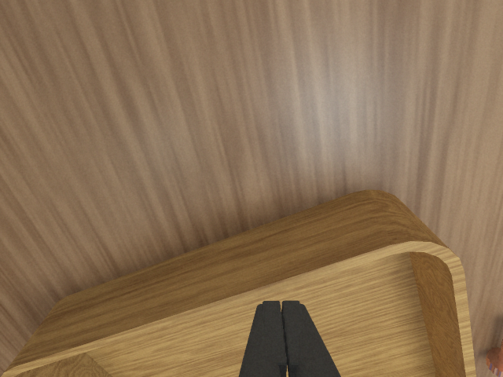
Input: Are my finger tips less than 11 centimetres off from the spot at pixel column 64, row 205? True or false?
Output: false
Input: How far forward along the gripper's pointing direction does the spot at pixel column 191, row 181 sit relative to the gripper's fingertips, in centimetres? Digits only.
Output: 7.7
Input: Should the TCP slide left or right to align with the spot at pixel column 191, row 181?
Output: left
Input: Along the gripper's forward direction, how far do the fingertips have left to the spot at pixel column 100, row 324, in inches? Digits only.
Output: 1.4
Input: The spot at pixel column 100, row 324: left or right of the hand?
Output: left
